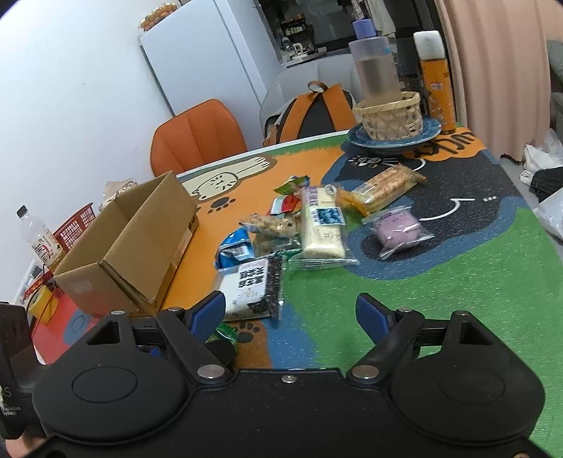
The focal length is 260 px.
Input: Under 100 millimetres from the camera, the surface at column 318, row 333?
A) Yes B) No
Output: B
Input: Please tell me the depth of the surface at column 190, row 106 as seen from the camera.
A) 470 millimetres B) 746 millimetres C) 1185 millimetres
Output: C
Input: Estimate the distance between the camera and the surface at column 105, row 98.
A) 573 millimetres B) 857 millimetres
Output: B
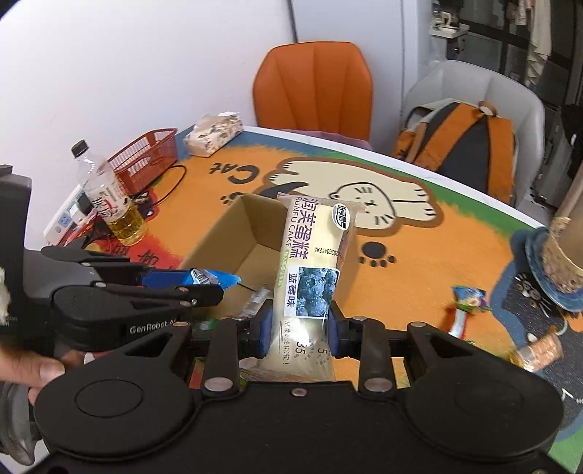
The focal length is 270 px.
Input: Under 300 millimetres from the camera, the surface at column 339, row 170?
A) No B) Yes
Output: A
Input: Please tell me the depth of the surface at column 193, row 393 as seen from the camera.
A) 29 millimetres B) 53 millimetres C) 96 millimetres D) 16 millimetres
Output: B
Input: Estimate the distance between the camera and the surface at column 124, row 39.
A) 251 millimetres B) 486 millimetres
Output: B
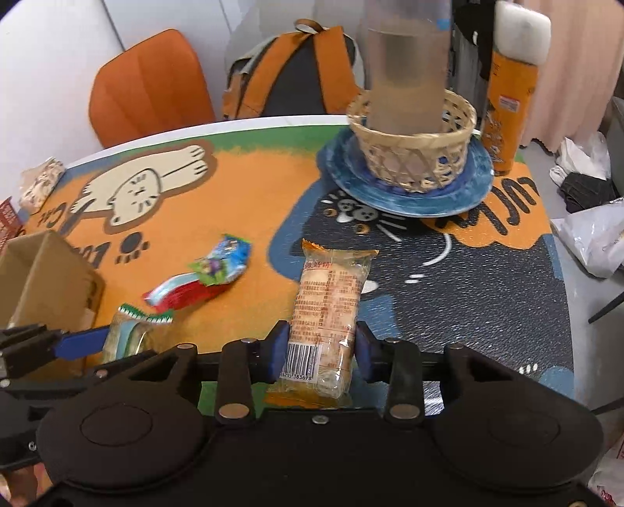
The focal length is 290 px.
Input: Under 1100 millimetres from the camera, the surface at column 264, row 24?
A) No B) Yes
Output: B
Input: Please tell me the depth of the surface at column 355, row 51 as seen from the camera.
A) 278 millimetres B) 502 millimetres C) 154 millimetres
Output: B
Input: Estimate the distance between the camera and the surface at column 92, row 201.
A) 381 millimetres B) 1524 millimetres C) 190 millimetres D) 762 millimetres
Output: A
